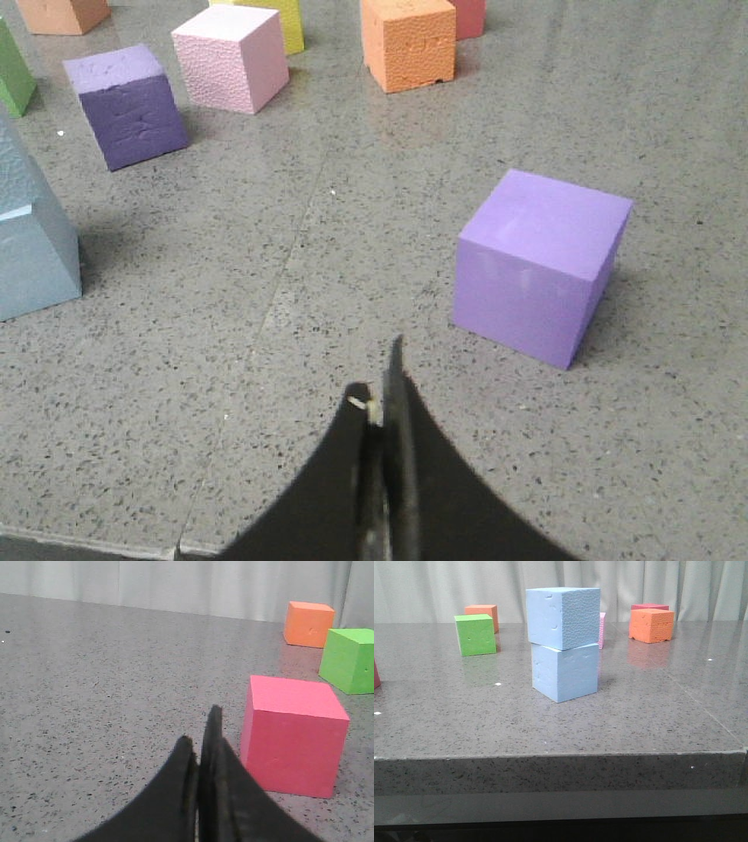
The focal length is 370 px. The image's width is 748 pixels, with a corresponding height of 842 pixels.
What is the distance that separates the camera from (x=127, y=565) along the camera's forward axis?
0.72 metres

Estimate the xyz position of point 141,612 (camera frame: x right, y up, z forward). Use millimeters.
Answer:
(-88, 170, 720)

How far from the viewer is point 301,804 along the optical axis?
0.814 feet

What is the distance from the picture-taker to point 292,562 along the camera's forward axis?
690 mm

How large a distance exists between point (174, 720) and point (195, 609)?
1.496ft

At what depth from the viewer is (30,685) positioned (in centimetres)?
38.7

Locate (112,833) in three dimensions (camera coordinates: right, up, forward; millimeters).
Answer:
(-12, -21, 64)

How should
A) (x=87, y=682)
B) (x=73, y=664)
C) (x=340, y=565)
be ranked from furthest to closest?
(x=340, y=565) → (x=73, y=664) → (x=87, y=682)

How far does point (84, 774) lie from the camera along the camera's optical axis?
262mm

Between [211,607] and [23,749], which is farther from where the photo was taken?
[211,607]

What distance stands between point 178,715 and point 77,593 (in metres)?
0.52

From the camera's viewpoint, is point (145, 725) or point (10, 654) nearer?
point (145, 725)

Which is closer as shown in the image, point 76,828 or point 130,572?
point 76,828

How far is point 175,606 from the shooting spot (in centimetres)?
74.7

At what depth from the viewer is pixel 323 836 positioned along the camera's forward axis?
0.22m

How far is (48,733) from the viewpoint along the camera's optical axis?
0.31 m

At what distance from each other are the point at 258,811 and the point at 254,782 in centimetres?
1.3

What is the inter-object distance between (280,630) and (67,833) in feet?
1.82

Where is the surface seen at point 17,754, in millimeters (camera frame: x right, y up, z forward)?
(-120, -37, 278)

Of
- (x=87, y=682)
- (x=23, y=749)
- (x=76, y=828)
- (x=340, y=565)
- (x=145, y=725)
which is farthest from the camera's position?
(x=340, y=565)

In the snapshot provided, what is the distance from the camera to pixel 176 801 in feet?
0.25

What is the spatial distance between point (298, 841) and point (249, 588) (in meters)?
0.71

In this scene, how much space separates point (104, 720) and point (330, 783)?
0.618 ft
